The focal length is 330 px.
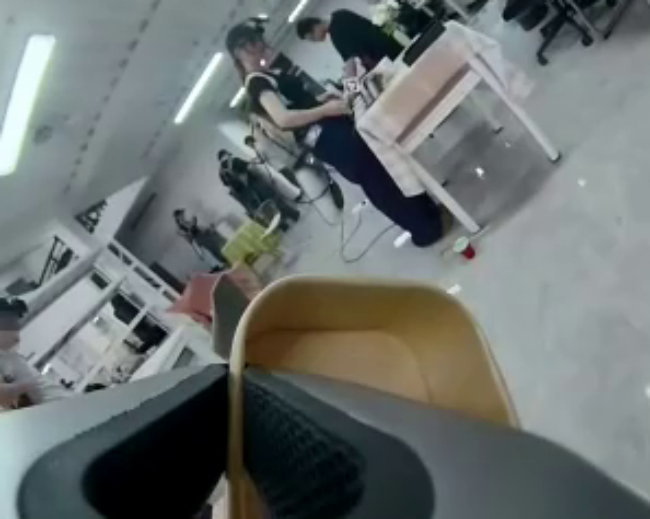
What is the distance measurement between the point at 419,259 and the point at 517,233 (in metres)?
0.591

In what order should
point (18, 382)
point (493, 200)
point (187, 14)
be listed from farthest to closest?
point (187, 14), point (493, 200), point (18, 382)

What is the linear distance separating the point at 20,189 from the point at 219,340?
116.32 inches

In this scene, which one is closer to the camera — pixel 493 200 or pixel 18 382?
pixel 18 382

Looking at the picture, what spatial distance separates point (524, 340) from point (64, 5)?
122.80 inches

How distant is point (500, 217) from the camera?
1.523 meters

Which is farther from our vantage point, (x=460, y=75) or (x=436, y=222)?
(x=436, y=222)

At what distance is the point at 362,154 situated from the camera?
1.598m

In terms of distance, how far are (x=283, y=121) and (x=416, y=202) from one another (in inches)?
31.66

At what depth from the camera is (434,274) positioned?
1682mm

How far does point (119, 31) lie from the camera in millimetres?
2159

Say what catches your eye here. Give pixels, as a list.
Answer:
- container (375, 351)

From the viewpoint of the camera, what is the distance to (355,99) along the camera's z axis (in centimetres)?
150.1

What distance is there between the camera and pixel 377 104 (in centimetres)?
129.3

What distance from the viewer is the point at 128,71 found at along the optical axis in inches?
108.12

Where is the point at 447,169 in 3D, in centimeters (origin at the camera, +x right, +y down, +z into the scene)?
(86.5, -59.3, 227.7)

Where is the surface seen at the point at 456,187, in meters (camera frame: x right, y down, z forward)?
(0.818, -0.420, 2.037)

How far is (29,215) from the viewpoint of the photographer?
2770mm
